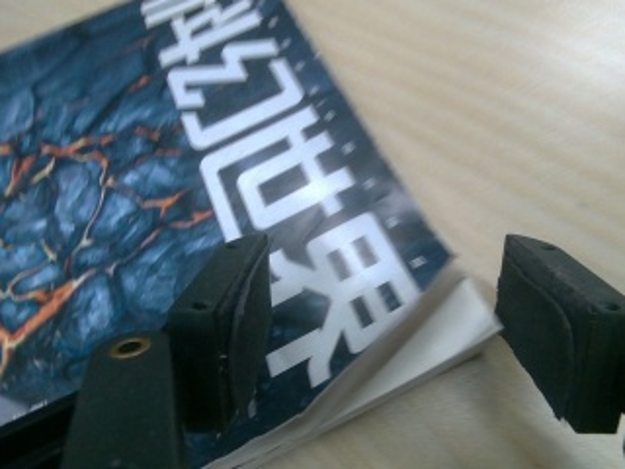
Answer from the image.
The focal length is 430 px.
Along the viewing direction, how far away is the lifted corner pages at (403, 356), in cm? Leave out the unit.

11.0

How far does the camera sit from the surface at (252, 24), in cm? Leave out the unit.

16.6

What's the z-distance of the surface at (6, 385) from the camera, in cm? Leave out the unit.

11.9

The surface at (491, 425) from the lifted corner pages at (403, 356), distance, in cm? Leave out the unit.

2.7

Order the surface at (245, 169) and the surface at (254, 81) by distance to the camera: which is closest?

surface at (245, 169)

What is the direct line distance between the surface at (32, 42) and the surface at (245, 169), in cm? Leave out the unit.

12.7

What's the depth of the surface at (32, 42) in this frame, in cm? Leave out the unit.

18.5

